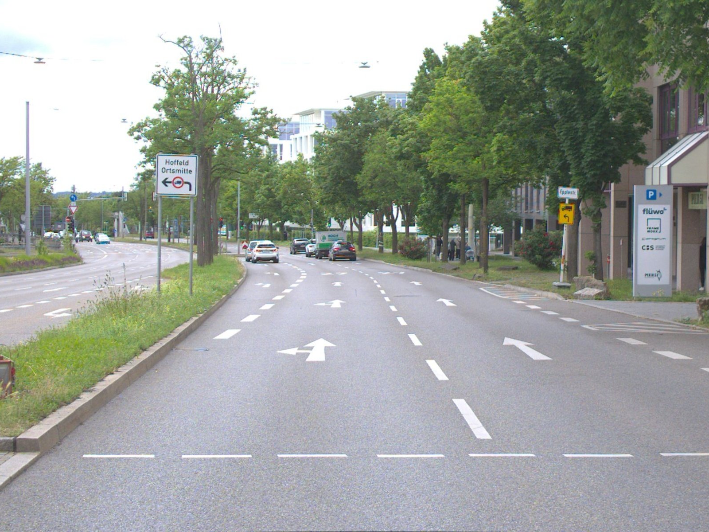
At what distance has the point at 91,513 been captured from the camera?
8519 millimetres

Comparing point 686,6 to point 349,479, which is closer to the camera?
point 349,479

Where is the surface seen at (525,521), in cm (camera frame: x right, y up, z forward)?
(95, -140, 840)

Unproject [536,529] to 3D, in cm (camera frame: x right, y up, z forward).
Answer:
(99, -142, 824)

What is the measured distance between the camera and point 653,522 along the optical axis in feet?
27.6

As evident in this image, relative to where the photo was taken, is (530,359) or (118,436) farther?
(530,359)

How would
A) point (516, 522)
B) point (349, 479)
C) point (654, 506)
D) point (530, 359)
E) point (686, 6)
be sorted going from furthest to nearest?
point (686, 6) → point (530, 359) → point (349, 479) → point (654, 506) → point (516, 522)

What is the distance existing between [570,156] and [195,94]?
2542 cm

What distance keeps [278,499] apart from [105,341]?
12.0 metres

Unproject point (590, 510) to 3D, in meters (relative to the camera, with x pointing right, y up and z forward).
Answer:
(1.36, -1.40, 8.77)

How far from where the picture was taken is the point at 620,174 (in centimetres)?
4633

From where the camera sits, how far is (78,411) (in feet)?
41.2

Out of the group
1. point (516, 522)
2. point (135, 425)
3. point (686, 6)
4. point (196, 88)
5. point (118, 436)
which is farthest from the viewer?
point (196, 88)

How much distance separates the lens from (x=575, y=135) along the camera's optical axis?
153 feet

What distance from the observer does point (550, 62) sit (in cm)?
4610

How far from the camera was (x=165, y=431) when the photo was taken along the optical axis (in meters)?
12.5

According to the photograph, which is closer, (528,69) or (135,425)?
(135,425)

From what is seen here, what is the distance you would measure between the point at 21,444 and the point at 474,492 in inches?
131

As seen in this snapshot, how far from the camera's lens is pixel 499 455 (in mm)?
11100

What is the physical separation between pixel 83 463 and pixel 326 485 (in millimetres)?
1910

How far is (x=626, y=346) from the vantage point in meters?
23.0

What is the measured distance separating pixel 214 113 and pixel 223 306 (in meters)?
34.9

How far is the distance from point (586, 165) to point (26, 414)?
1432 inches
